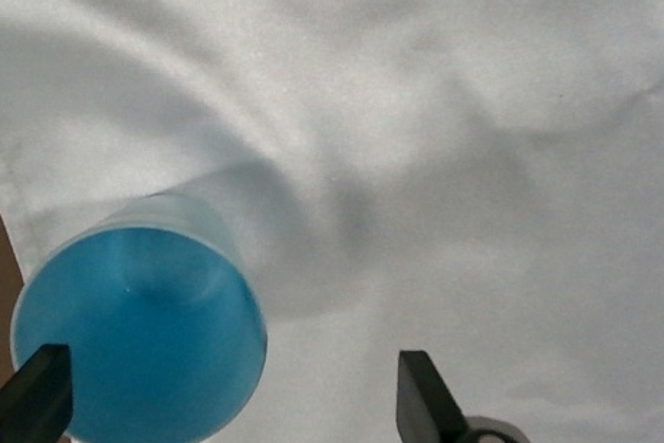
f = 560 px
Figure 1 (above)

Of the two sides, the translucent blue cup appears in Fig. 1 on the left.
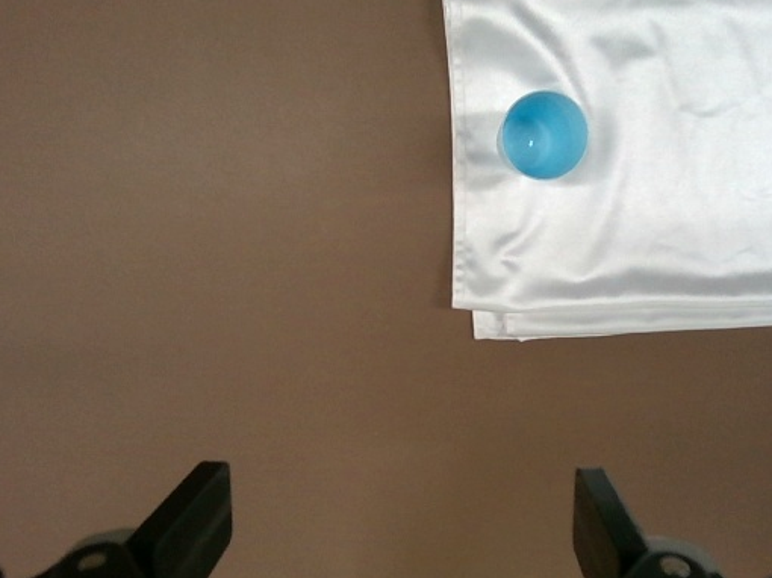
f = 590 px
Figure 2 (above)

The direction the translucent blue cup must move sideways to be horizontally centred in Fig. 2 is left.
